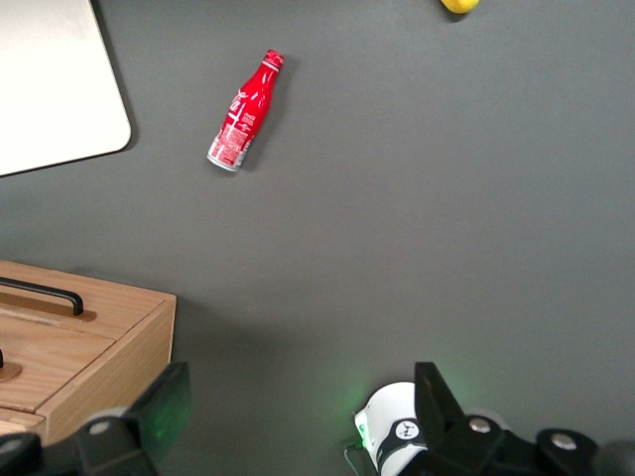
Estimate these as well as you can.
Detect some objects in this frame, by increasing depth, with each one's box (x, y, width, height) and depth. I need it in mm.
1. wooden drawer box: [0, 261, 176, 183]; 464 mm
2. red bottle: [207, 50, 77, 122]; 557 mm
3. silver laptop: [0, 0, 131, 176]; 612 mm

